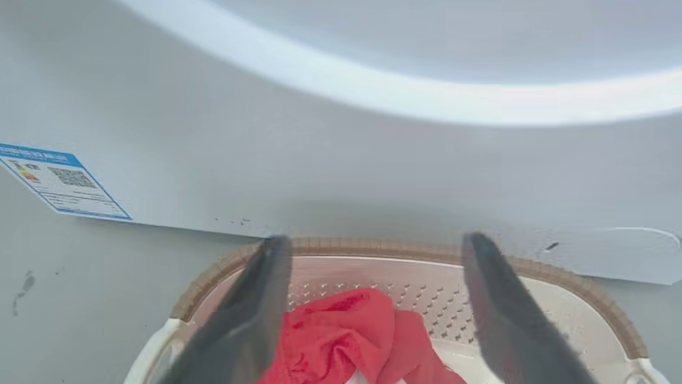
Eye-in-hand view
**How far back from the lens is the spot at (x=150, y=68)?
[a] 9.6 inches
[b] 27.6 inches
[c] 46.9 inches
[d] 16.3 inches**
a

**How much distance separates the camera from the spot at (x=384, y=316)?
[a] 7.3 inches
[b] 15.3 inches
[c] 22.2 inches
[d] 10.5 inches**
d

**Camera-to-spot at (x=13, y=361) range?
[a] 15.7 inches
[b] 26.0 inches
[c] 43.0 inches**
a

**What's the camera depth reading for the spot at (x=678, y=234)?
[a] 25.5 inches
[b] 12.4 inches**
b

